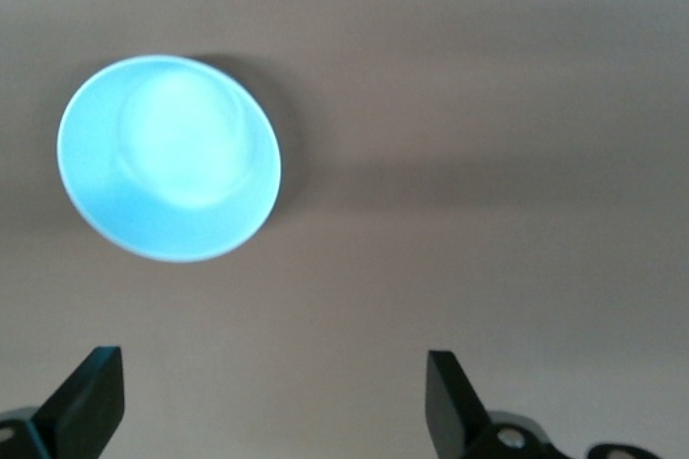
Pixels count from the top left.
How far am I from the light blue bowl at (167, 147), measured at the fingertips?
Estimated at 7.5 in.

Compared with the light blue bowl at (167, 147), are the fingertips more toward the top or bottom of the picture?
The fingertips are nearer the bottom of the picture than the light blue bowl at (167, 147).

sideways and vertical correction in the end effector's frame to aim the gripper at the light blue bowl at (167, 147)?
Move the gripper 3.1 in left and 2.2 in up.

